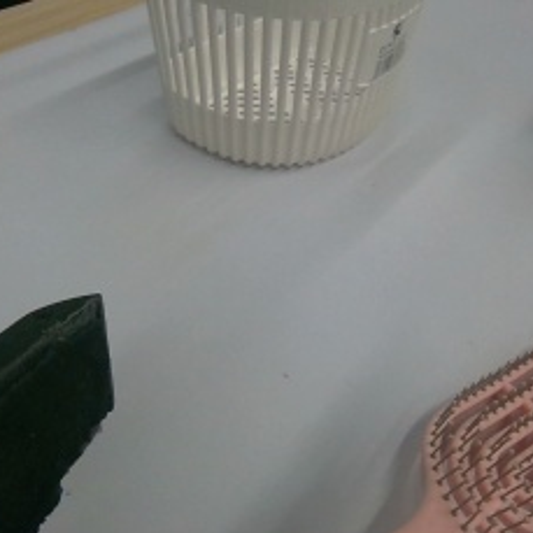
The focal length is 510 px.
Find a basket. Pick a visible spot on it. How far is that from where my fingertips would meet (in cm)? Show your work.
Where the fingertips would meet: pixel (352, 313), depth ≈ 11.4 cm
Basket: pixel (282, 70), depth ≈ 22.7 cm
Ahead = object depth − fingertip depth = 22.7 − 11.4 = 11.3 cm
Right of the fingertips ≈ -2.2 cm
Down from the fingertips ≈ -10.2 cm
Distance = √(ahead² + right² + down²) = √(11.3² + (-2.2)² + (-10.2)²) = 15.4 cm
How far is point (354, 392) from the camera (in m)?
0.200
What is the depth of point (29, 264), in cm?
22.0
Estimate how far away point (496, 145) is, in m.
0.322
